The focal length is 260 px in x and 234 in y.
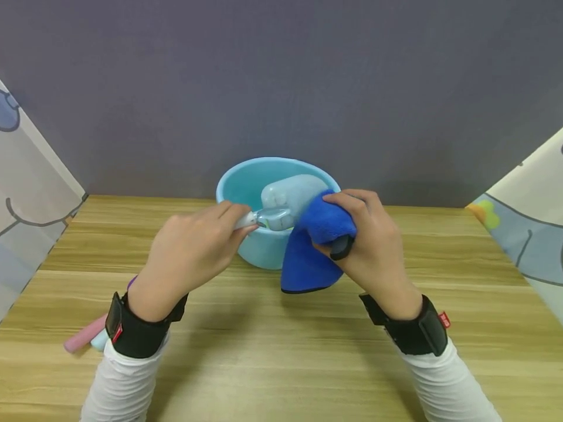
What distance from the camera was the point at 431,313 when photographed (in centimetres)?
32.0

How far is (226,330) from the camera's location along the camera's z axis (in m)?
0.451

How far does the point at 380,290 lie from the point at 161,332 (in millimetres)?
246

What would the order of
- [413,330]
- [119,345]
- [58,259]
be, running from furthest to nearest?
[58,259] > [413,330] > [119,345]

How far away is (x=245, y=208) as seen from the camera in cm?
28.9

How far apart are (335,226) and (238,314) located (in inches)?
11.65

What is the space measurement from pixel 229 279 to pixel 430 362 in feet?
1.116

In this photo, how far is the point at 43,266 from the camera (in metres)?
0.487

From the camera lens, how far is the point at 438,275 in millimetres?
585

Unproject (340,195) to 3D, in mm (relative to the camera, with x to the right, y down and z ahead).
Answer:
(65, -19, 306)

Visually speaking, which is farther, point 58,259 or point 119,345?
point 58,259

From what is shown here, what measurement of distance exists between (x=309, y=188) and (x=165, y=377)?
0.381 m

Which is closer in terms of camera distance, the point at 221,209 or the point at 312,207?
the point at 221,209

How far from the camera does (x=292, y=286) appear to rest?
16.25 inches

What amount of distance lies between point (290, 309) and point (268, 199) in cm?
28.2

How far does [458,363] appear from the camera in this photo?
0.329 metres

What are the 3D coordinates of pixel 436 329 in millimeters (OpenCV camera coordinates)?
(172, 148, 319)

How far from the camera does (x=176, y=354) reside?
1.343 feet

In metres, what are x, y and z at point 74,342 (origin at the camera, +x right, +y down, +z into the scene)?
(-0.320, 0.226, 0.376)

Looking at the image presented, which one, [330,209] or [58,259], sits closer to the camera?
[330,209]

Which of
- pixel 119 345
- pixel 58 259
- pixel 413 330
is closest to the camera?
pixel 119 345

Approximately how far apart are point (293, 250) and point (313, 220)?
4.16 inches

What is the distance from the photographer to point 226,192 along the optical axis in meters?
0.465
